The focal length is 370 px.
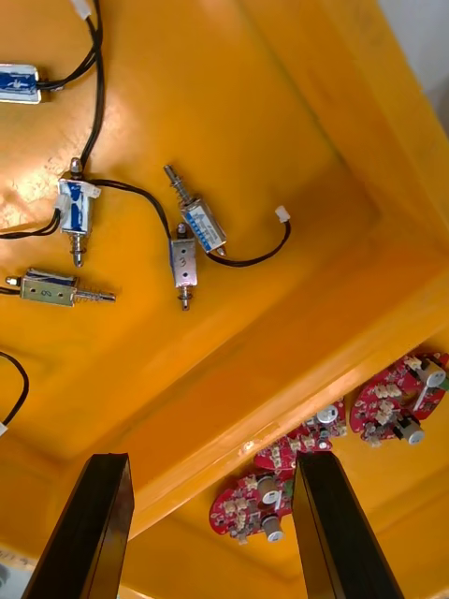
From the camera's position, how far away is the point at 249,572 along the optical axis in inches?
15.06

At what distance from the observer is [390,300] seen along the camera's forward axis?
0.618 ft

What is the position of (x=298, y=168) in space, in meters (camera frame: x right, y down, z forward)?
(0.048, -0.070, 0.210)

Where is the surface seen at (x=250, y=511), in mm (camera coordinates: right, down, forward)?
(31, 200, 329)

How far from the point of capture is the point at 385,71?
0.133 metres

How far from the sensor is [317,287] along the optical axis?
234 mm

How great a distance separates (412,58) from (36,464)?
36.3cm

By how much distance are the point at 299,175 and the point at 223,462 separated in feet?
0.573

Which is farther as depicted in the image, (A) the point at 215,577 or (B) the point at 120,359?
(A) the point at 215,577

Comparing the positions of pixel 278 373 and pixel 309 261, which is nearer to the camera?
pixel 278 373

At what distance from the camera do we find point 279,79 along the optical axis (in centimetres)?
18.8

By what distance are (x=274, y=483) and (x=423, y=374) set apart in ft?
0.490

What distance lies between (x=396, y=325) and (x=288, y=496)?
0.229m

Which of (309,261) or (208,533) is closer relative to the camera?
(309,261)

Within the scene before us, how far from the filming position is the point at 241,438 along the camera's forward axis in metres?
0.211

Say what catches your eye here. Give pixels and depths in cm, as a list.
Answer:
- round red circuit board [248, 501]: 32.2 cm

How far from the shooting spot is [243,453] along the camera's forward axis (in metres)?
0.216

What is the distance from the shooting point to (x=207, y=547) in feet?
1.169
